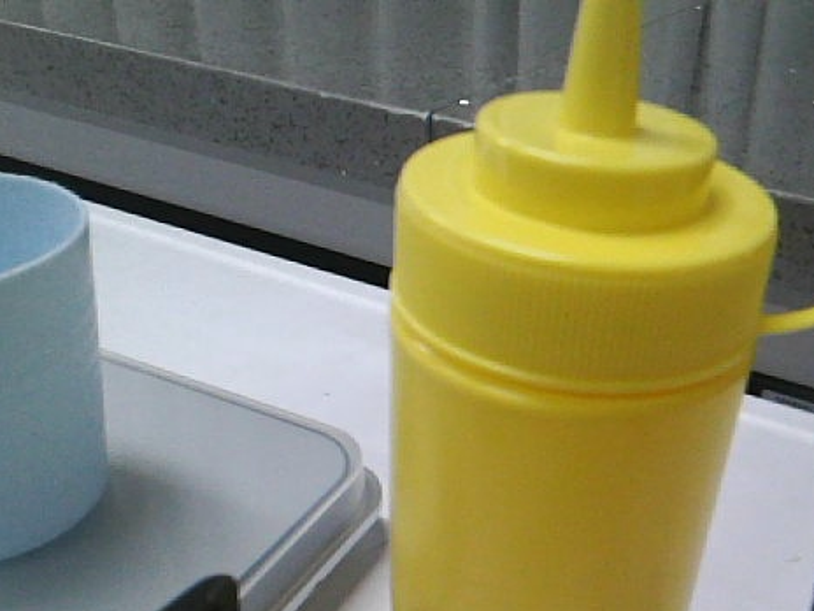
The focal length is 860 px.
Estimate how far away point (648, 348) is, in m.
0.119
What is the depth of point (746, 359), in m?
0.135
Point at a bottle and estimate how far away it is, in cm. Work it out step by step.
Pixel: (569, 492)
Endpoints: (393, 421), (734, 421)
Size in the image = 734 - 393 = 341 px
True size ~ 5.5 cm
Distance = focal length * true size / size in the image = 860 * 5.5 / 341 = 13.9 cm
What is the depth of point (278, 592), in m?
0.243
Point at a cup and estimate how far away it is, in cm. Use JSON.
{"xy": [25, 367], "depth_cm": 20.1}
